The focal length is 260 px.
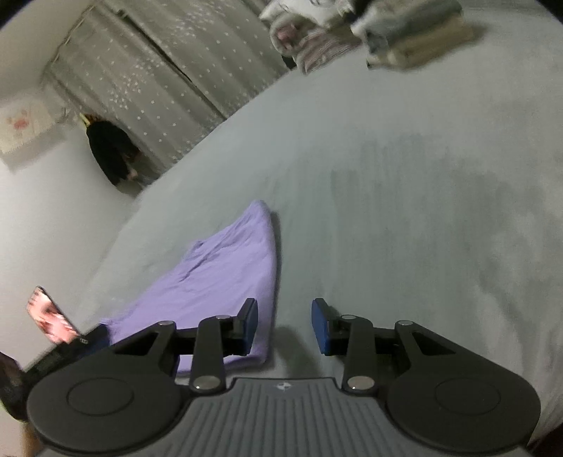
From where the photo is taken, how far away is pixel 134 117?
228.2 centimetres

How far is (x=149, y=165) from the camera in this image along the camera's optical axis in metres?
2.650

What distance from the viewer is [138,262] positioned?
1.934 ft

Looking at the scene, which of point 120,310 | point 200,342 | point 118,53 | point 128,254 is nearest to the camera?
point 200,342

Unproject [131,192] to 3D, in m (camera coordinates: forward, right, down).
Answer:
(2.670, -1.768, -0.582)

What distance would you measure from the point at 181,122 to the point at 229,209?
2.537m

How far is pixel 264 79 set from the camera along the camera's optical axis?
2.200 metres

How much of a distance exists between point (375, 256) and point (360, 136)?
0.181 metres

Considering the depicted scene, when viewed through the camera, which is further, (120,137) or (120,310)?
(120,137)

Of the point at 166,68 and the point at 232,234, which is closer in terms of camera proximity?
the point at 232,234

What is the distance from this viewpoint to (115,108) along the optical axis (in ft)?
7.137

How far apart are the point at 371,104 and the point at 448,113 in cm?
14.2

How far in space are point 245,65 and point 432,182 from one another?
8.492 ft

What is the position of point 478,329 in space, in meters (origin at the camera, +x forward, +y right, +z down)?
(0.093, 0.092, 0.041)

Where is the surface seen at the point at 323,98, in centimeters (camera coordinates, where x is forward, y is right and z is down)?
(49.0, 8.8, -30.3)

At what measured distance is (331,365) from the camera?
134mm

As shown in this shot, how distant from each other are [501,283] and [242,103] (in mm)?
2695

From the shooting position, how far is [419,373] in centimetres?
5.4

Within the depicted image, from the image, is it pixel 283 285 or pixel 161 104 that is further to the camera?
pixel 161 104

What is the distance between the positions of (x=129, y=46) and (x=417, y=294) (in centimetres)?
310.2

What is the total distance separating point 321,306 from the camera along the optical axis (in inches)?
4.95

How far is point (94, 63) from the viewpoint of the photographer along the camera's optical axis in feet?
5.843

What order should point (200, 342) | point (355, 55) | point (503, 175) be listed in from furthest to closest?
point (355, 55) > point (503, 175) > point (200, 342)
